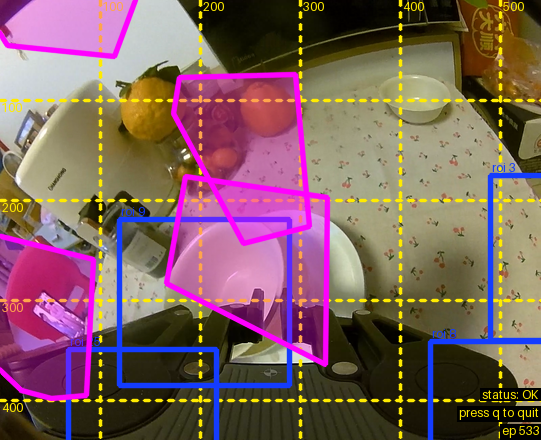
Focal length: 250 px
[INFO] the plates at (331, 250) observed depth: 231 mm.
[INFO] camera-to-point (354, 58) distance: 372 mm.
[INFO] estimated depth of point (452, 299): 187 mm.
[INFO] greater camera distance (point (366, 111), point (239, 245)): Point (366, 111).
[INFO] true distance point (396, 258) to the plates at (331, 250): 72 mm.
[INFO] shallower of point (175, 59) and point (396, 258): Point (396, 258).
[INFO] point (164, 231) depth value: 425 mm.
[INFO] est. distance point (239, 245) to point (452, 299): 202 mm.
